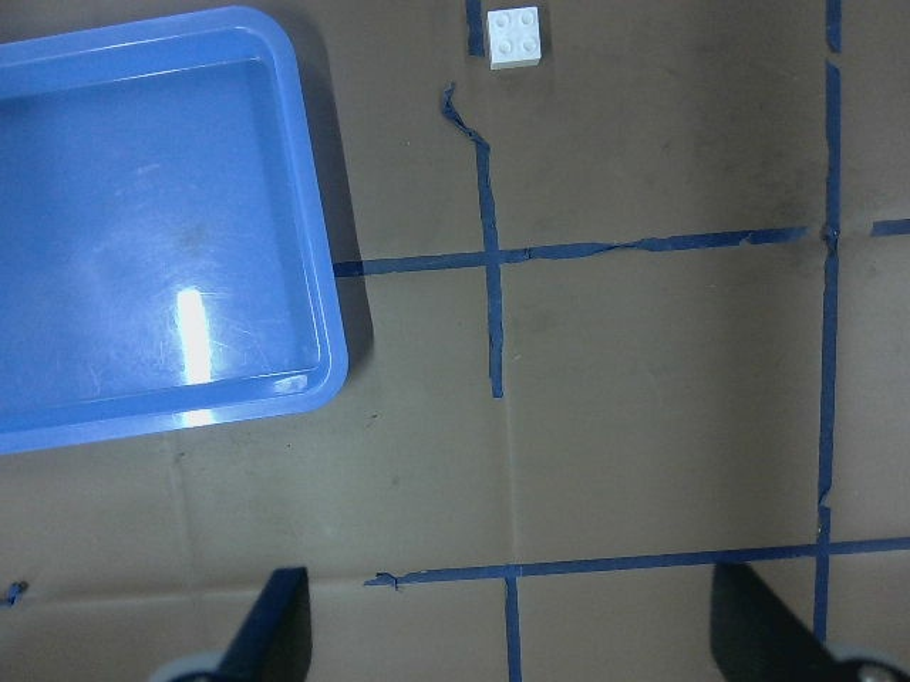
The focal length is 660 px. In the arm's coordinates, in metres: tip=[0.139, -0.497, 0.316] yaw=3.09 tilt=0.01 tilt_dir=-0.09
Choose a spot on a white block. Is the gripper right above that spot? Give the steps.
White block: pixel (514, 29)
Where the gripper would land: (480, 372)
Offset right in the picture ~ 0.025 m
Offset up in the picture ~ 0.225 m
Picture right, in the arm's axes = (cos(yaw), sin(yaw)) = (cos(3.09), sin(3.09)) = (-0.999, 0.052)
Picture up, in the arm's axes = (-sin(yaw), cos(yaw)) = (-0.052, -0.999)
Move = offset right * picture right + offset up * picture up = 0.025 * (-0.999, 0.052) + 0.225 * (-0.052, -0.999) = (-0.037, -0.223) m
Goal = tip + move = (0.139, -0.497) + (-0.037, -0.223) = (0.102, -0.720) m
Distance to move = sqrt((-0.037)**2 + (-0.223)**2) = 0.226 m
Lined up (within 0.02 m)? 0.226 >= 0.02, so no
